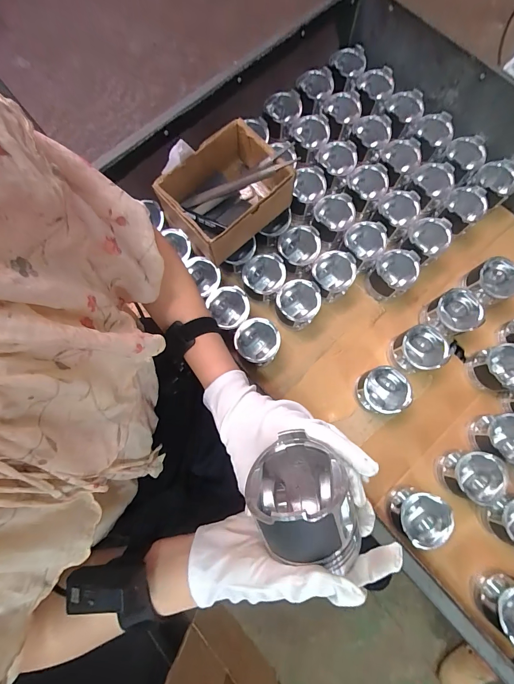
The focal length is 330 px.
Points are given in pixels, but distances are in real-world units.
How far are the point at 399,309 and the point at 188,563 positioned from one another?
0.60 metres

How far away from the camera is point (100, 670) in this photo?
26.06 inches

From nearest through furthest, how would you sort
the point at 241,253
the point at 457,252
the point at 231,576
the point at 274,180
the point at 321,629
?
the point at 231,576 → the point at 274,180 → the point at 241,253 → the point at 457,252 → the point at 321,629

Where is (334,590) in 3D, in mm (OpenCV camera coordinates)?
(53, 171, 224)

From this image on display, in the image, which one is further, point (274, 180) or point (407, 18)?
point (407, 18)

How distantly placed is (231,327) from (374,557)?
1.385 feet

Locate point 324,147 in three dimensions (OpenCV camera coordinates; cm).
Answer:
(14.3, -41.3, 68.9)

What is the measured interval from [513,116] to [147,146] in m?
0.69

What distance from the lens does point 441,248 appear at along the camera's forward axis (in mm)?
640

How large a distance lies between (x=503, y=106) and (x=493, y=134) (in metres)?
0.04

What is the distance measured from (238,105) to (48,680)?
1156 mm

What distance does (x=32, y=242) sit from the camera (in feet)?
0.61

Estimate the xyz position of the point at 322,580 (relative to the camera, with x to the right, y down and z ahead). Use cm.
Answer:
(4.6, 16.7, 22.8)

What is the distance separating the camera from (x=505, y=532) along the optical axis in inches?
20.85

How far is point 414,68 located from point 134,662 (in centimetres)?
141.0

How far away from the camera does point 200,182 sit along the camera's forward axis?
1.989 feet

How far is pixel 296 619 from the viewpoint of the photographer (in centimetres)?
96.5

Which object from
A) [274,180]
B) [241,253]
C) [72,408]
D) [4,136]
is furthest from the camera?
[241,253]

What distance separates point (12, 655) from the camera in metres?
0.23

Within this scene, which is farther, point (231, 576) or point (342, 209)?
point (342, 209)

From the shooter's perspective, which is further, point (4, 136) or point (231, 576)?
point (231, 576)

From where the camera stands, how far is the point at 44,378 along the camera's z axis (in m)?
0.20

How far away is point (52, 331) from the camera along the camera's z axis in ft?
0.62
